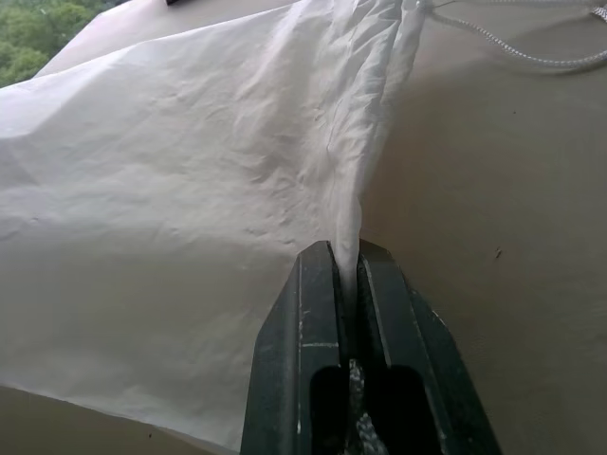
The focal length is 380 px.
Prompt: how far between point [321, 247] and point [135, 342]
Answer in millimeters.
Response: roughly 57 mm

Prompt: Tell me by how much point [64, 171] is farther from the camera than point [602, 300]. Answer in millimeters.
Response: roughly 69 mm

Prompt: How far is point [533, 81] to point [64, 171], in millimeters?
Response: roughly 185 mm

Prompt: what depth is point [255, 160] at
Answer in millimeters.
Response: roughly 131 mm

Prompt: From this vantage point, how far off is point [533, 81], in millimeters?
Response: roughly 135 mm

